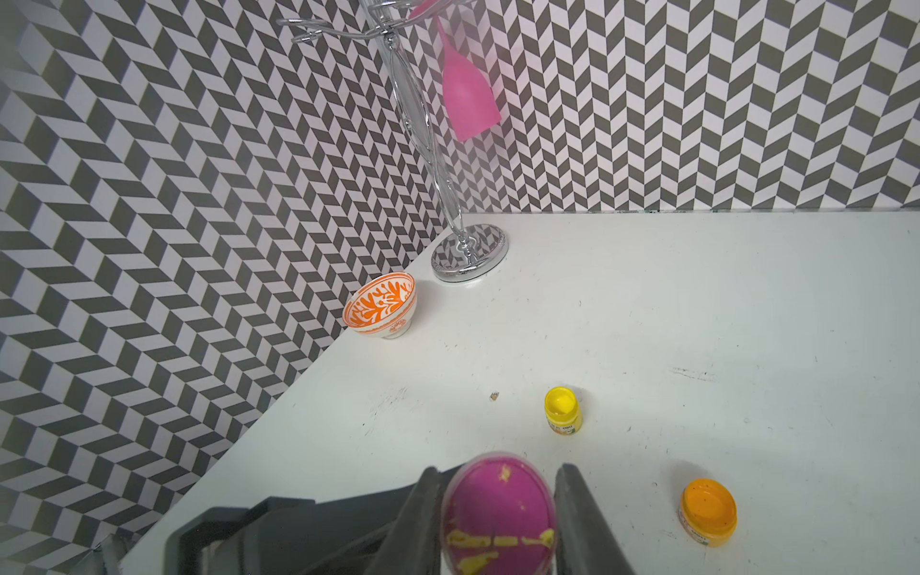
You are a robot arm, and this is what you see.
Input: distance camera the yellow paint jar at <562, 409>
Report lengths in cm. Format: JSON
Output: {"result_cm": 30.2}
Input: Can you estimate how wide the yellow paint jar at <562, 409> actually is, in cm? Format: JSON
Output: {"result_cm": 3.2}
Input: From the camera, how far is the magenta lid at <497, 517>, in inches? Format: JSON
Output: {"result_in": 3.9}
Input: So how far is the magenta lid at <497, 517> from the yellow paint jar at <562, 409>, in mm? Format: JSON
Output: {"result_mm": 219}
